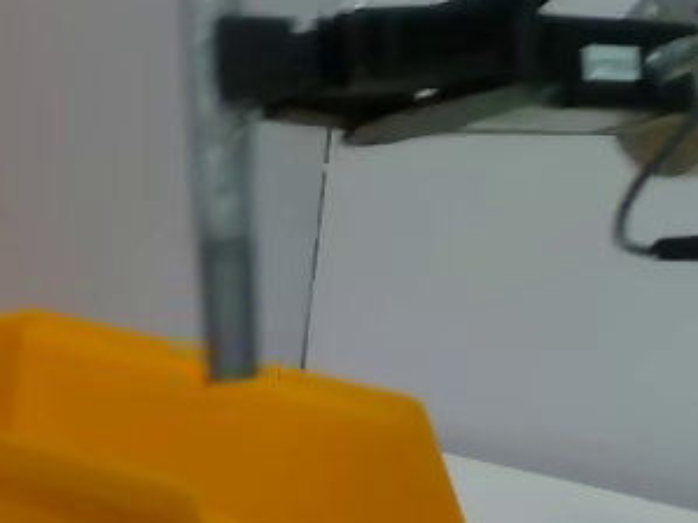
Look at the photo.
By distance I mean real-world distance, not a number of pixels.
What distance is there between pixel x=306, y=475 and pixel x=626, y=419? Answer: Approx. 38.0 cm
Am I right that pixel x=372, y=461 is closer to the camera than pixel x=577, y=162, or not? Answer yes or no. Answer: Yes
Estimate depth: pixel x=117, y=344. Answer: Approx. 56.5 cm
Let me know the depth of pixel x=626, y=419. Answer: Approx. 85.7 cm
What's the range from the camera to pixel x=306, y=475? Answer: Approx. 52.4 cm
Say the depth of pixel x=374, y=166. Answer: Approx. 89.2 cm
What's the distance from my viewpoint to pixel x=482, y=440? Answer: Approx. 88.9 cm
